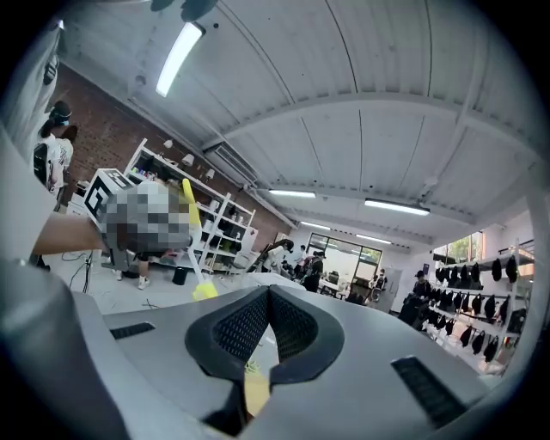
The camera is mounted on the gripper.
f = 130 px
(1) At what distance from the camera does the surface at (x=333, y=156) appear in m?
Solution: 1.87
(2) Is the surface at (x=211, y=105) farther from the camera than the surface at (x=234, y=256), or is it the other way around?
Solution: surface at (x=234, y=256)
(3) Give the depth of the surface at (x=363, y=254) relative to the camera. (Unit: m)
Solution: 4.44
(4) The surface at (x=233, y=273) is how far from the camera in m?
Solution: 3.53
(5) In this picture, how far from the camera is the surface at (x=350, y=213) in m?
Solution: 3.53
